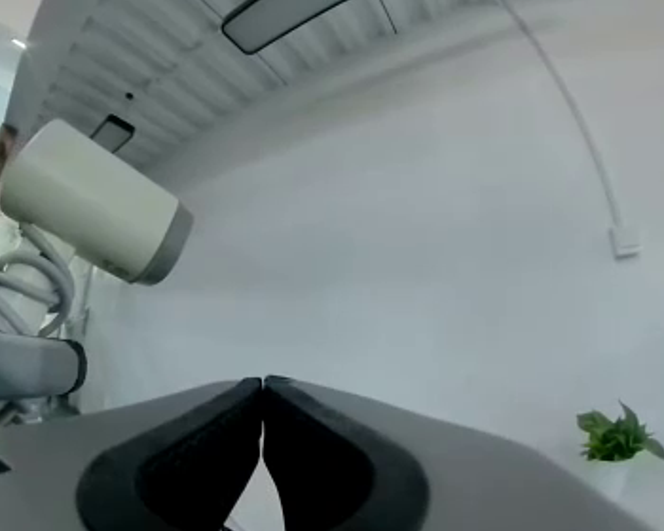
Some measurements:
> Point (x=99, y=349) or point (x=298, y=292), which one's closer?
point (x=298, y=292)
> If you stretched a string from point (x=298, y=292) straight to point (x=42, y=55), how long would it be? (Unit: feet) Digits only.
7.2
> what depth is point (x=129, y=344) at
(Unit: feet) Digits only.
6.3
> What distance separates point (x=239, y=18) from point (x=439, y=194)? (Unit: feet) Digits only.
3.7
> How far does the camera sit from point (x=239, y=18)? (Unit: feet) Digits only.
3.0
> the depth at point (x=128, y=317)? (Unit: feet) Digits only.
6.6
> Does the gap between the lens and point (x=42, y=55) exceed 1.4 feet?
Yes
